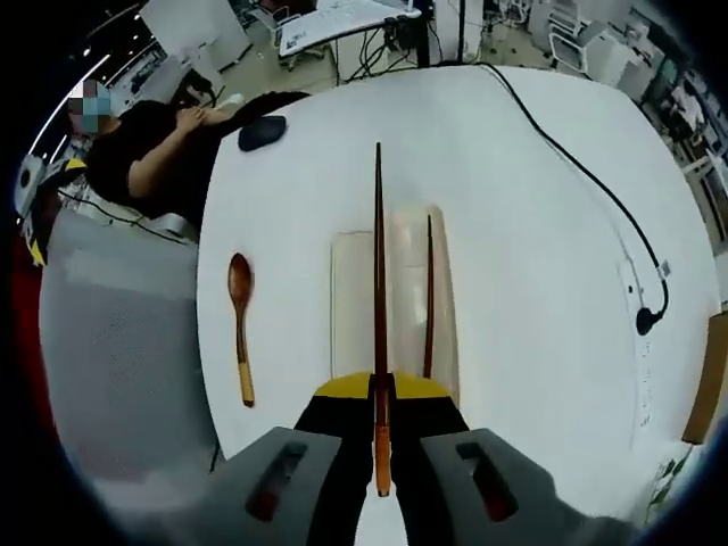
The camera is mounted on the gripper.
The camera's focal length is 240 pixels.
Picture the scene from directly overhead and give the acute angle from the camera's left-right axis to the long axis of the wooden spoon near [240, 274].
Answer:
Approx. 88°.
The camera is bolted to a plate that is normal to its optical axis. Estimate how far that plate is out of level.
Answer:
Approx. 19°.
